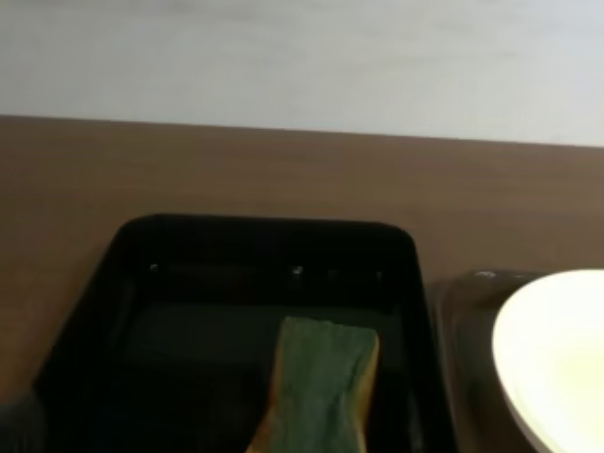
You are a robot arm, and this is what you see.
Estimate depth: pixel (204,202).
0.497m

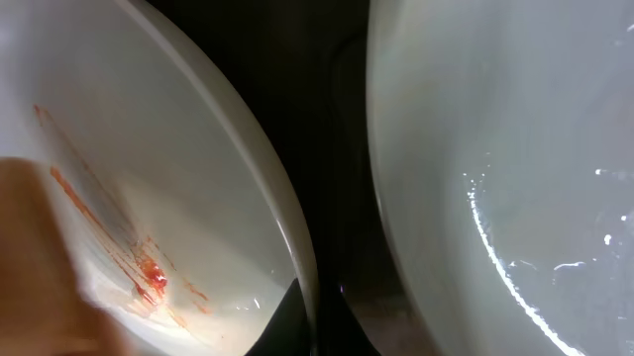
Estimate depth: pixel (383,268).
0.090m

